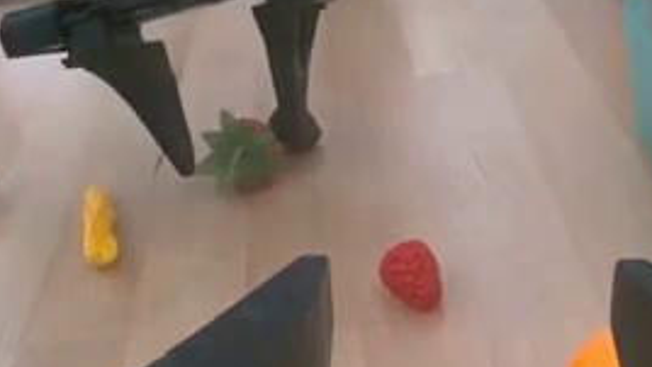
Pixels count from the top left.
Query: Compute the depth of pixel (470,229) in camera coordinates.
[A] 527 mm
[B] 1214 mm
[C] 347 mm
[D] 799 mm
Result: C
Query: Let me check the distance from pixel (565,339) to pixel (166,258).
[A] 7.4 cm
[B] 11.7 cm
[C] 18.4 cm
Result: C
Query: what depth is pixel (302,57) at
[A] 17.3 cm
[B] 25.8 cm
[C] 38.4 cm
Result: C
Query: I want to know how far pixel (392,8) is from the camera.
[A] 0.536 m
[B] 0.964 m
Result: A
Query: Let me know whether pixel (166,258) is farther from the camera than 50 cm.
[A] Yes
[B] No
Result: B
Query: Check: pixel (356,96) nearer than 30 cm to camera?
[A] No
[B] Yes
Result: A
